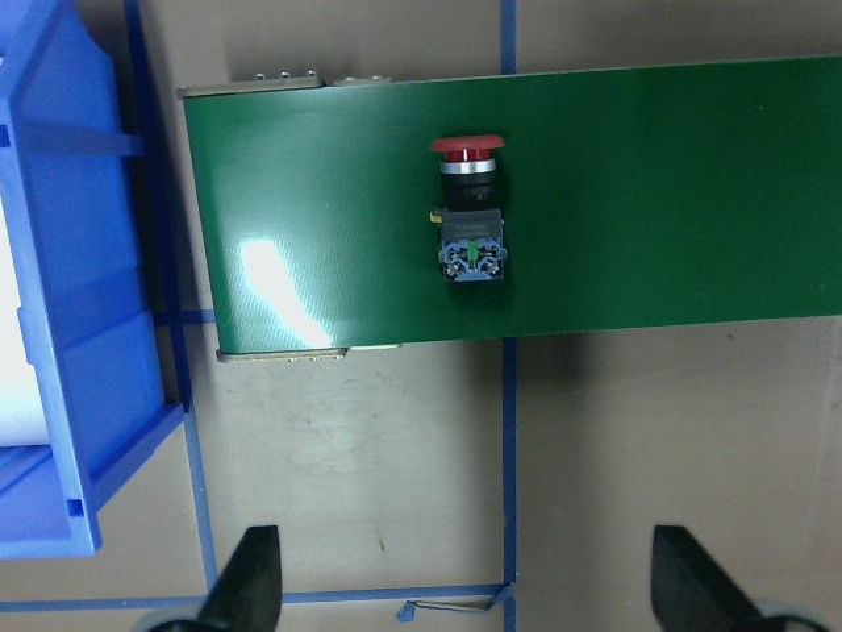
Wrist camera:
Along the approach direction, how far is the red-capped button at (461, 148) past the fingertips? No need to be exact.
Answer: 19 cm
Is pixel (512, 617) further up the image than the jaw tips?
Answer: no
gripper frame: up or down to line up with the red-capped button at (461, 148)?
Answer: up
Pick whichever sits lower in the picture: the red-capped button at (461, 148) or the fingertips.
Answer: the fingertips
